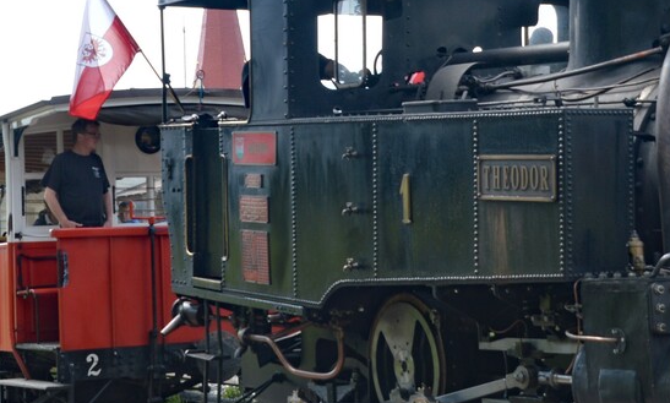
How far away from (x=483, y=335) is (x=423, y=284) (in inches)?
18.9

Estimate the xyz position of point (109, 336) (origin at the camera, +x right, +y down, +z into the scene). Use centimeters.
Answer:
(-179, 107, 1065)

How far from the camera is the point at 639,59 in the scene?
250 inches

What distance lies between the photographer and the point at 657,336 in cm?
527

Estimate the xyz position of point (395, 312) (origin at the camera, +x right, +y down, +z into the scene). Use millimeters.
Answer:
(319, 591, 6997)

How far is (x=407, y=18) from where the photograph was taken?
24.8ft

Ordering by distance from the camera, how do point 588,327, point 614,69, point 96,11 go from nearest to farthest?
1. point 588,327
2. point 614,69
3. point 96,11

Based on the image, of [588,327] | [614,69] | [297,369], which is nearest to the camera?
[588,327]

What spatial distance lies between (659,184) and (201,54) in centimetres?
498

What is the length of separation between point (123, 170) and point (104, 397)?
2.41 m

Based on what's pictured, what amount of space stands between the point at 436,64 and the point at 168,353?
4.24 m

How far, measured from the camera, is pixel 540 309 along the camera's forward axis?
20.1 feet

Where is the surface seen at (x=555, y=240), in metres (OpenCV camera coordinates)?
(0.96, 0.17, 5.73)

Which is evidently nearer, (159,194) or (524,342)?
(524,342)

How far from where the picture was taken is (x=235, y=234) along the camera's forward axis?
8.00 meters

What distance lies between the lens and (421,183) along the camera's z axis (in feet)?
20.9

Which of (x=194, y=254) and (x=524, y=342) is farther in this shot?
(x=194, y=254)

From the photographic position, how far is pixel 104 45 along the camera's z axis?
1174cm

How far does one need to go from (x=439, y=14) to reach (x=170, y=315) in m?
4.26

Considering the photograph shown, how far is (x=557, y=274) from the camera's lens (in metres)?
5.71

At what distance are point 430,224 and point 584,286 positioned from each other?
99 centimetres

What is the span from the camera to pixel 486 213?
601 cm

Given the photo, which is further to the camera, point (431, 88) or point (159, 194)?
point (159, 194)
